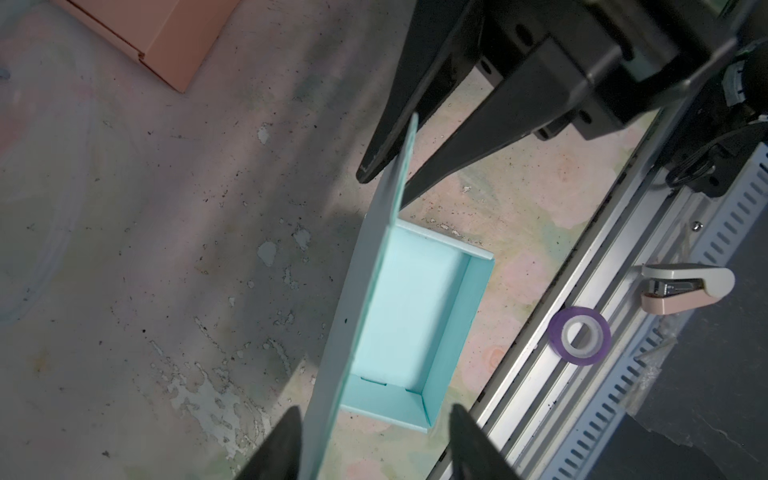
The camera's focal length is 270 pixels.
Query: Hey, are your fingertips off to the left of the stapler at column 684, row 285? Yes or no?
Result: yes
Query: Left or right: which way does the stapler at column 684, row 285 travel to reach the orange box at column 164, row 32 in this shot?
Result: left
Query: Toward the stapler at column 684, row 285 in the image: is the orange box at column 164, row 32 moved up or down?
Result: down
